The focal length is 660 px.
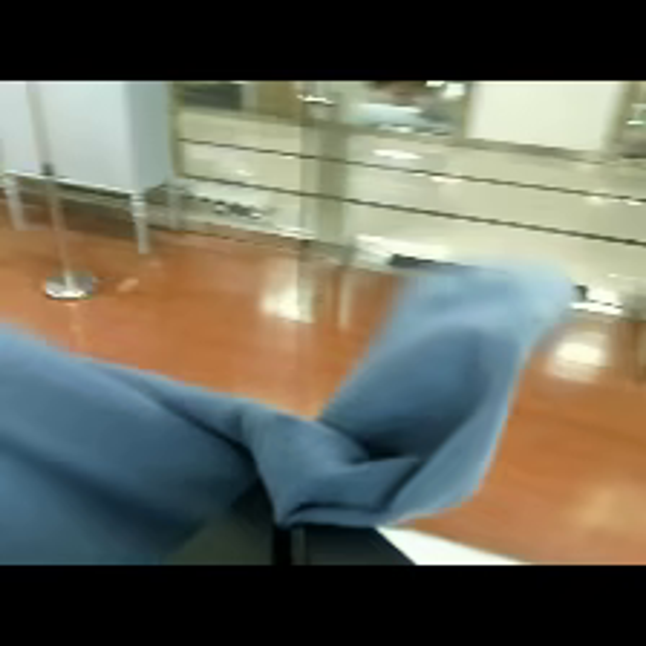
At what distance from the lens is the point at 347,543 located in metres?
0.141

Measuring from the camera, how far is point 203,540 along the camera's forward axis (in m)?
0.142

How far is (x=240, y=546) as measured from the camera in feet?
0.454
